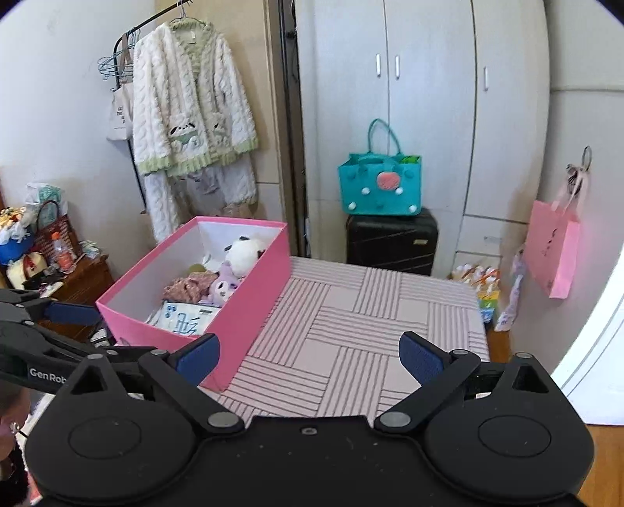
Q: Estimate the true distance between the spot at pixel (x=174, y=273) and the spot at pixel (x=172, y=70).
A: 83.4 cm.
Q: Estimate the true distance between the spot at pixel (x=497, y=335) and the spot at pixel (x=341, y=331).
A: 119.0 cm.
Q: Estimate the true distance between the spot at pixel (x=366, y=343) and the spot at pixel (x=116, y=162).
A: 159.0 cm.
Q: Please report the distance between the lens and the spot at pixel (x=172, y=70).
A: 79.9 cm.
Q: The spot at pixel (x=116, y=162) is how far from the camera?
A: 126.5 cm.
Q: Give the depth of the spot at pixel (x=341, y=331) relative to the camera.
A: 44.5 cm.
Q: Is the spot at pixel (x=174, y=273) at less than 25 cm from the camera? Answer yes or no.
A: No.
